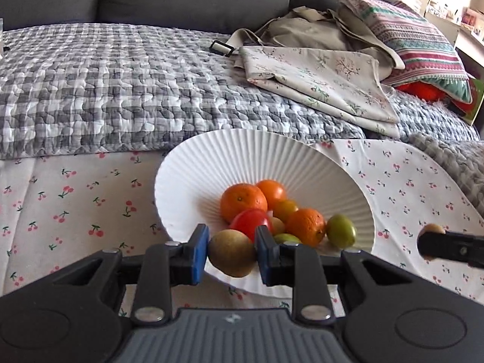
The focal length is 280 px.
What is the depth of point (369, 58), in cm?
54.1
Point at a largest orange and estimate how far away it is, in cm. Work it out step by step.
Position in the image: (239, 198)
Endpoints: (220, 207), (263, 194)
Span in pixels = sqrt((263 - 220)^2 + (207 - 194)^2) = 45 px
True span ≈ 4.1 cm
Distance from the camera = focal length * true span / span in pixels = 280 * 4.1 / 45 = 25.5 cm
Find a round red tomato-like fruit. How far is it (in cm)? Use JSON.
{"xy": [245, 221], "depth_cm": 21.7}
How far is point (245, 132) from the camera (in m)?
0.337
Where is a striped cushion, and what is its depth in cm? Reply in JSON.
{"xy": [431, 60], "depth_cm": 54.5}
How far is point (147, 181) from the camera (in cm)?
29.4
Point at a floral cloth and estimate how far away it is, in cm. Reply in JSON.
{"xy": [338, 84], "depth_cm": 52.6}
